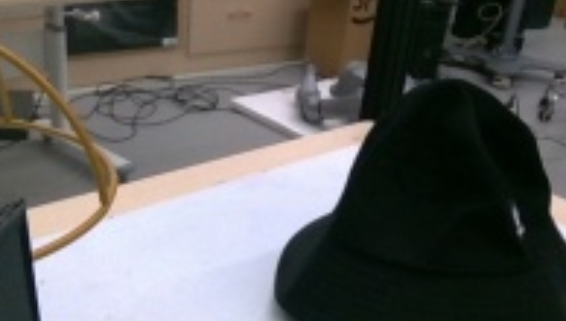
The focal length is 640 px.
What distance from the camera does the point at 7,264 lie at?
0.088 m

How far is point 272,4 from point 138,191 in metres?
2.722

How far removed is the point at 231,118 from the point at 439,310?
2.273 meters

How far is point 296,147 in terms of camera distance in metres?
0.834

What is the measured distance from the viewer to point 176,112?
2690mm

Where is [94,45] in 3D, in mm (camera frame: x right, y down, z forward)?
(-822, -502, 2783)

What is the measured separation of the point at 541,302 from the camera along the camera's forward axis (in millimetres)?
472

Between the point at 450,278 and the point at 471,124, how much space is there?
117 mm

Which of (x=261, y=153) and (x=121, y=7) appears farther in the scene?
(x=121, y=7)

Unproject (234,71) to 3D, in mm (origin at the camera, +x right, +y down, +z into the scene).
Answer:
(-247, -453, 3276)

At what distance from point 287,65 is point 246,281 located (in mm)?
2980

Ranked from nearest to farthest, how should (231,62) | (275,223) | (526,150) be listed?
1. (526,150)
2. (275,223)
3. (231,62)

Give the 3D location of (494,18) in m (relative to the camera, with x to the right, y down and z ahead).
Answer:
(1.274, -0.850, 3.874)

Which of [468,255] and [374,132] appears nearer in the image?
[468,255]

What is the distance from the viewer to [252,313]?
505 millimetres

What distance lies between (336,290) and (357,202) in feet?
0.228

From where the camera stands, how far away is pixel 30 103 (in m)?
2.391

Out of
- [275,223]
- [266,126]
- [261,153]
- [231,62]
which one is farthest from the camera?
[231,62]

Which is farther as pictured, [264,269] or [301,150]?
[301,150]

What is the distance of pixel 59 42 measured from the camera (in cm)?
194.9

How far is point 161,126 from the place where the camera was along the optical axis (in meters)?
2.518

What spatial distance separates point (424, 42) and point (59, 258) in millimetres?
3096

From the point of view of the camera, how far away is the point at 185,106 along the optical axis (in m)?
2.749
